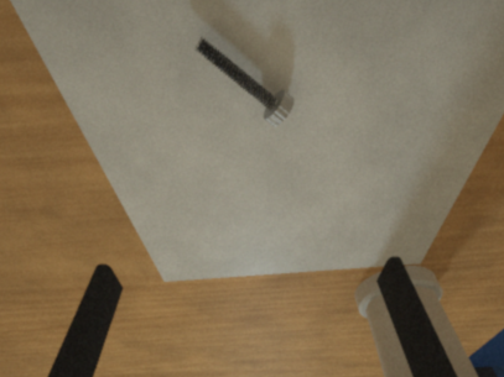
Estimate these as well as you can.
For alignment with the point at (x=52, y=252), what lateral step should the arm take (inches)? A rough figure will do. Leave out the unit. Use signs: + is left.
+7
Tell me the along-axis distance from the gripper's tips to the bolt. I need it in inches. A rough figure will do. Leave out the unit.
4
How far must I push the gripper forward so the fingertips line up with the point at (x=191, y=297) (inches)? A rough figure will do. Leave out the unit.
5
distance left right from fingers to the point at (x=191, y=297) (inches)? A rough figure will do. Leave out the unit. Count left as positive.
+3
Looking down the gripper's axis, how far ahead of the tips is the point at (x=52, y=252) (inches)? A rough figure will do. Leave out the unit.
4
In this wrist-cam shot, is the bolt on the left or the right side of the fingers?
right
Tell me whether the point at (x=134, y=153) is left or right of the end effector.
left
